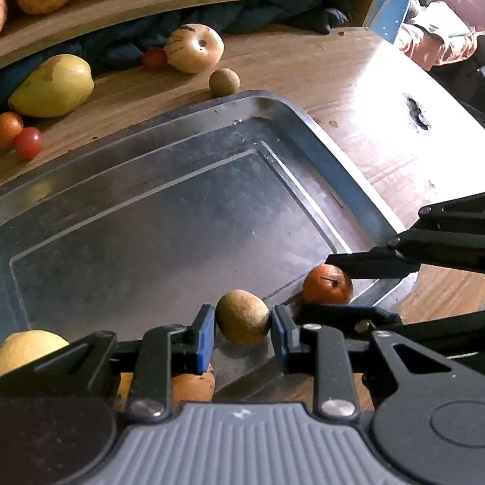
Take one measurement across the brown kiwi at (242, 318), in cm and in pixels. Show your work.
True size ≈ 2.8 cm
Endpoints: (242, 290), (242, 346)
Size in the image = 346 - 290 = 56 px
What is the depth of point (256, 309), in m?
0.151
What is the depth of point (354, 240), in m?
0.220
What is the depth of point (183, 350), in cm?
10.4
